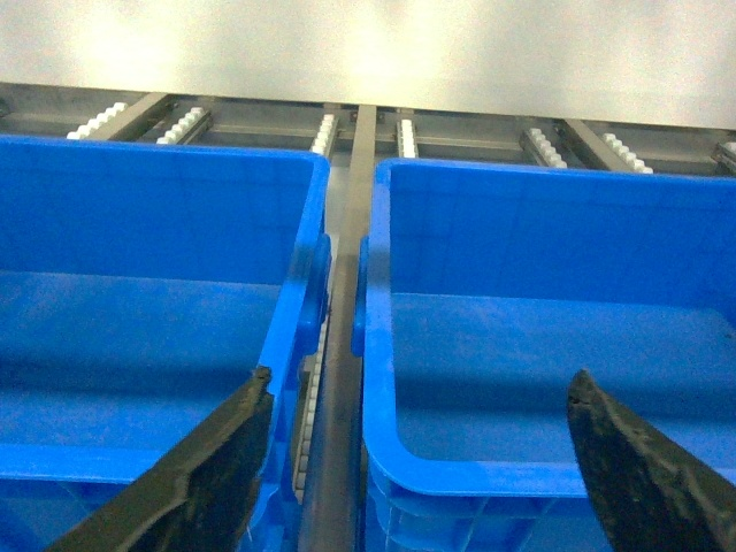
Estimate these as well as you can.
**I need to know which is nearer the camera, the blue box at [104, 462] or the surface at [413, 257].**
The blue box at [104, 462].

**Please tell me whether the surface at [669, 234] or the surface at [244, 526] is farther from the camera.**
The farther one is the surface at [669, 234].

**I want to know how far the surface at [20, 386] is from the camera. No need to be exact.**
I'd estimate 410 mm.

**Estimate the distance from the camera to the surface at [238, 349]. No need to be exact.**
452 mm or so.

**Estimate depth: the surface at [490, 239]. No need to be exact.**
Close to 474 mm.

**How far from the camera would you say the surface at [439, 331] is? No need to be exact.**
It's roughly 480 mm from the lens.

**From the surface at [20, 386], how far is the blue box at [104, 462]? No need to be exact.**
~310 mm

